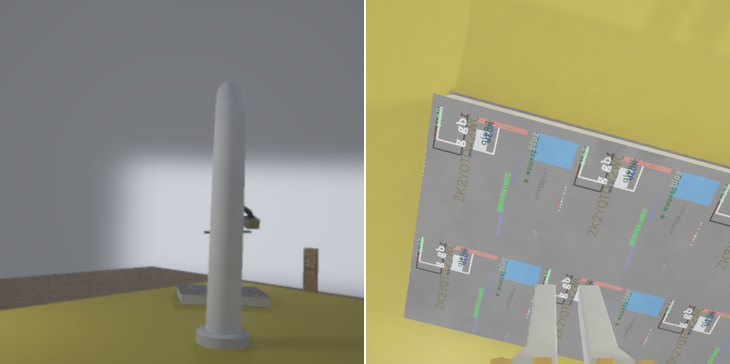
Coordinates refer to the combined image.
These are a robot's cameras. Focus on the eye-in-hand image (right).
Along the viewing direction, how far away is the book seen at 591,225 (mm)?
179
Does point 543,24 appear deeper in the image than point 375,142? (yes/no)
No.
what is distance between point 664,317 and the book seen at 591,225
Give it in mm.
79
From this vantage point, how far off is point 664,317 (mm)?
198
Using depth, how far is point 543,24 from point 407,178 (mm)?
126
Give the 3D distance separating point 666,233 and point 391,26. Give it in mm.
193
